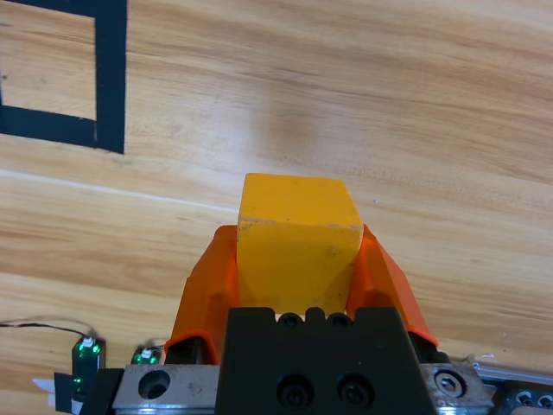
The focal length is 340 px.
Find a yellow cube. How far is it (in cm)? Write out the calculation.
Position in the image: (300, 225)
Endpoints: (238, 241), (358, 249)
Apparent span = sqrt((358 - 238)^2 + (249 - 241)^2) = 120 px
Actual span: about 4.1 cm
Depth = focal length * actual span / apparent span = 340 * 4.1 / 120 = 11.6 cm
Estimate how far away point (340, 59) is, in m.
0.215
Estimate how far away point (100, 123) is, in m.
0.232
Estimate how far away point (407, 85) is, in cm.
22.2
